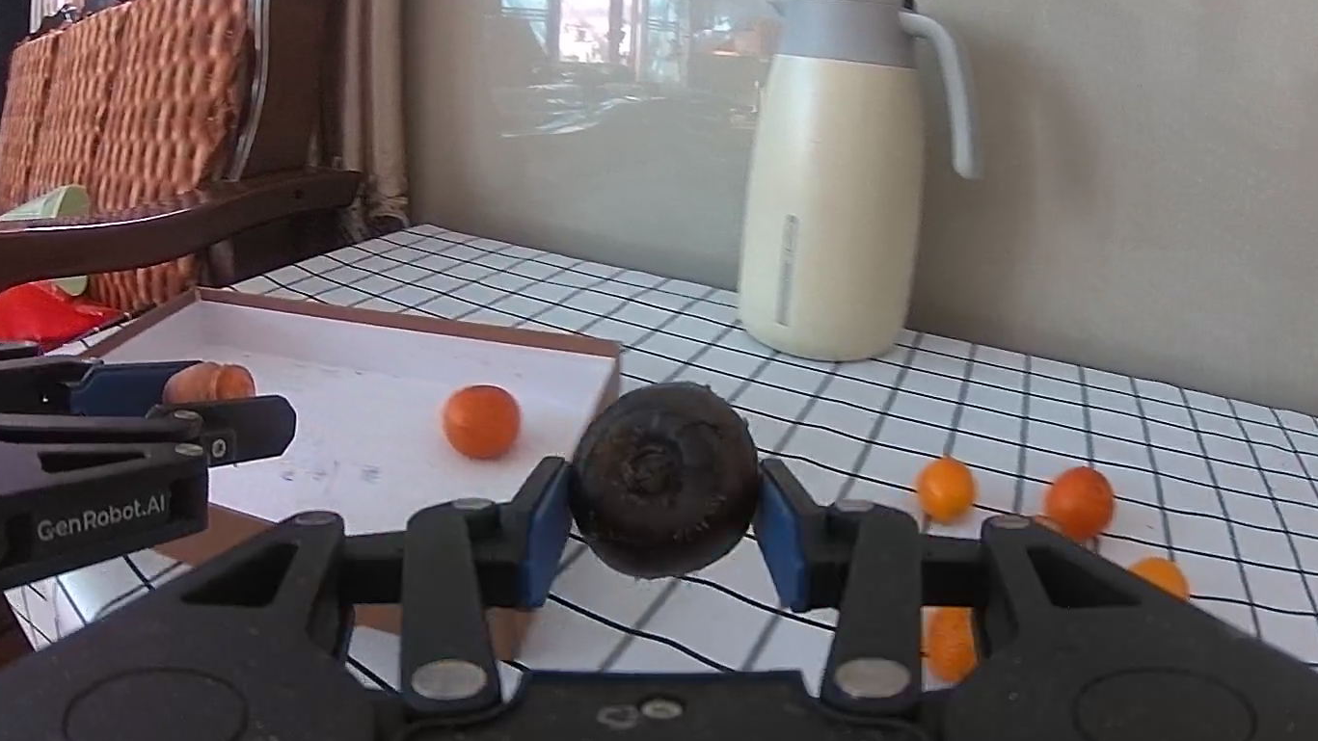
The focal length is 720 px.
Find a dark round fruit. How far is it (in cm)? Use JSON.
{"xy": [667, 485], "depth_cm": 12.8}
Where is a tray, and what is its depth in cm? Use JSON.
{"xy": [344, 364], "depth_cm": 45.9}
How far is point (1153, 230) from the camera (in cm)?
49.4
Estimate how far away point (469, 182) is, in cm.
82.9
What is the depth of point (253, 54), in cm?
70.2
